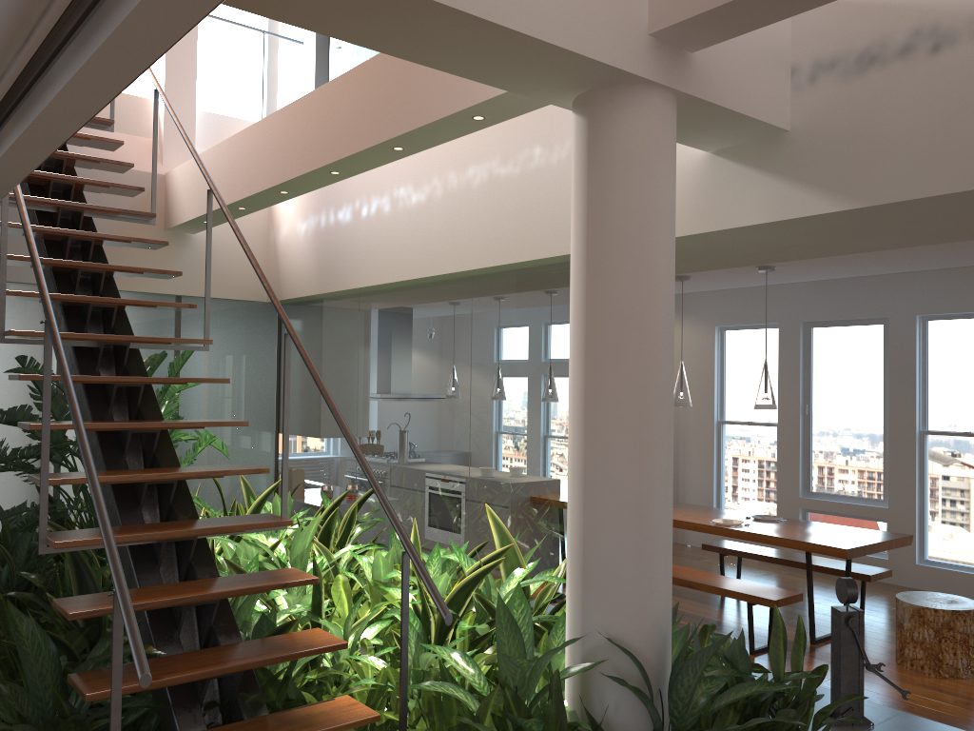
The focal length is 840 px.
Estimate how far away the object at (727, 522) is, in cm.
607.9
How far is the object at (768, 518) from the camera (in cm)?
630.7
